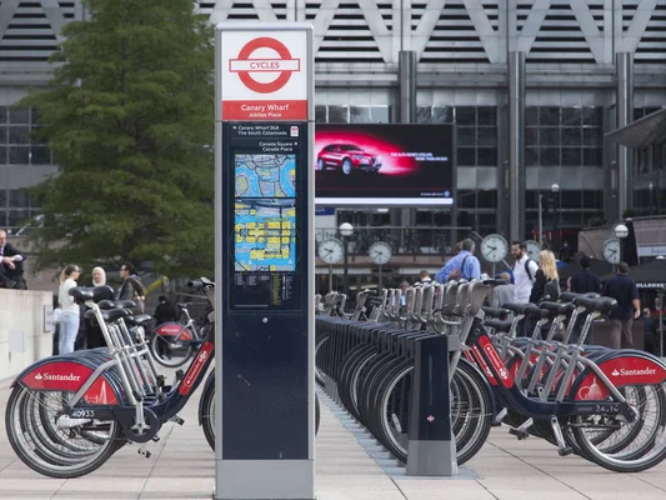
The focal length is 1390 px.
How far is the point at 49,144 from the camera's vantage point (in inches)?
1466

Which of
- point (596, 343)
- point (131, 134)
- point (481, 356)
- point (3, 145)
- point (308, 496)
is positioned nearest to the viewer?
point (308, 496)

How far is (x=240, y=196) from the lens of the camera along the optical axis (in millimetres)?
7849

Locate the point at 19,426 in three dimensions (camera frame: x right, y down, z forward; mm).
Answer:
(-2050, 1156, 9076)

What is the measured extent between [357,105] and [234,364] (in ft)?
192

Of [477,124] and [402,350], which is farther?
[477,124]

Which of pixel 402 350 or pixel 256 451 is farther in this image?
pixel 402 350

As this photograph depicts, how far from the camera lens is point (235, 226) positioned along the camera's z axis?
309 inches

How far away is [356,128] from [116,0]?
11.0 meters

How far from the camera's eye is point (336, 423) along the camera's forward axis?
13524 millimetres

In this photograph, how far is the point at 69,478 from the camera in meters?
9.02

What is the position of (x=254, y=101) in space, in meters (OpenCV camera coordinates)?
(-0.45, -0.84, 7.89)

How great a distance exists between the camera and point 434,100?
2612 inches

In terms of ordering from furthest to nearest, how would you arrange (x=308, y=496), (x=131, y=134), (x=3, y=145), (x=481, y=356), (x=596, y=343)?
(x=3, y=145), (x=131, y=134), (x=596, y=343), (x=481, y=356), (x=308, y=496)

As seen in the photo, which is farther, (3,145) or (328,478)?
(3,145)

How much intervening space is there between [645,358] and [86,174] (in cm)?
2881

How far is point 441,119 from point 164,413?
190ft

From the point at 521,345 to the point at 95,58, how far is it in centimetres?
2864

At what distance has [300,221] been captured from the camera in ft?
25.7

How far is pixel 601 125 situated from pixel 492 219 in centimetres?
684

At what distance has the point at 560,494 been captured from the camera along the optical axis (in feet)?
27.4

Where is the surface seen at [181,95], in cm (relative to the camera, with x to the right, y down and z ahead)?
(-410, -419, 3770)

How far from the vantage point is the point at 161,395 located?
9.31 meters
